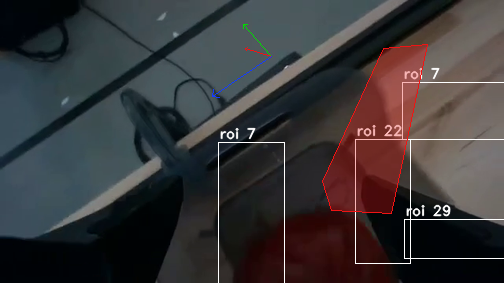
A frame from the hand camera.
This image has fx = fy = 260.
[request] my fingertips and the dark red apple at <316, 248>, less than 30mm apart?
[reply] No
